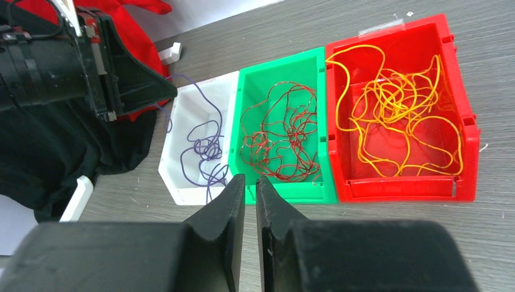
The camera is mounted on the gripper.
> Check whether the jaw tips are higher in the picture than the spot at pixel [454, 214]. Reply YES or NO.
YES
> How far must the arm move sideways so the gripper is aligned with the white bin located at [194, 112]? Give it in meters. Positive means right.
-0.097
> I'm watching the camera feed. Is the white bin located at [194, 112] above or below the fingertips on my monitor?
above
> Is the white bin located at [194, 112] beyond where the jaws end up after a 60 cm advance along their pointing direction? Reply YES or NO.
NO
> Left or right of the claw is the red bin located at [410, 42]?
right
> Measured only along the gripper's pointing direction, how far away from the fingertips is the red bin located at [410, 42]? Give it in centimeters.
18.4
